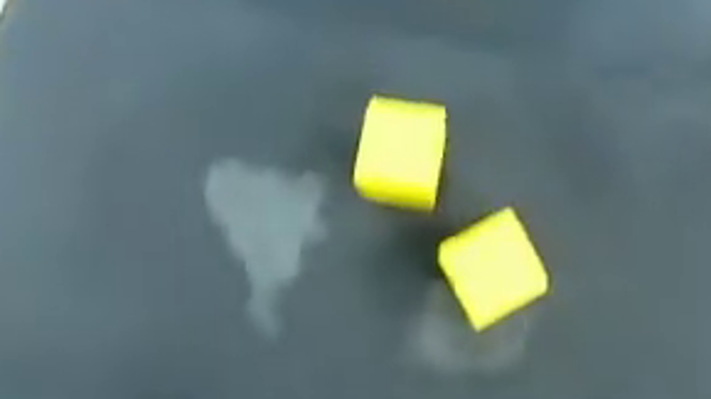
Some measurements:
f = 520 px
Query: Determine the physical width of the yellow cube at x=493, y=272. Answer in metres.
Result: 0.032 m
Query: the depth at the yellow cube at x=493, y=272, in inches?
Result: 7.2 in
